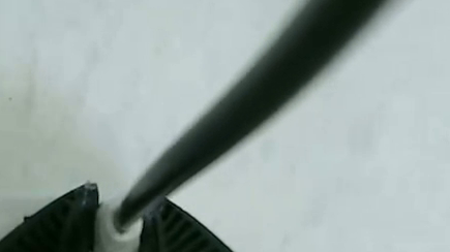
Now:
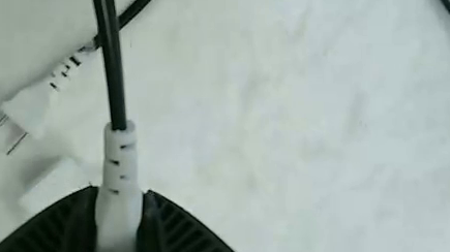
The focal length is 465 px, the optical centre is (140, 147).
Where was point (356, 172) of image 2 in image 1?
hidden
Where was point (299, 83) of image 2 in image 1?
[54, 146]
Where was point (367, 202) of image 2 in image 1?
out of view
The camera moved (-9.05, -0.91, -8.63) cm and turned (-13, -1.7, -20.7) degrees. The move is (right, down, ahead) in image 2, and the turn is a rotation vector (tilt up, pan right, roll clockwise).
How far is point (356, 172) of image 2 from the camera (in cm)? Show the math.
Same point in image 1: hidden, so can't triangulate
Depth by eye ≈ 22.9 cm
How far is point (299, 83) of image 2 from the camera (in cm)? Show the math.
Same point in image 1: (54, 146)
Lens distortion: small
Without the rotation = (54, 146) rotated by (13, 1.7, 20.7) degrees = (91, 12)
Parallax in x = 91 - 299 = -208 px
Pixels from centre = 91 - 140 = -49 px
Depth = (focal length × move right - pixels from centre × move ahead) / parallax = (465 × (-9.05) - (-49) × (-8.63)) / (-208) = (-4208.25 - 422.87) / (-208) = -4631.12 / (-208) = 22.3 cm
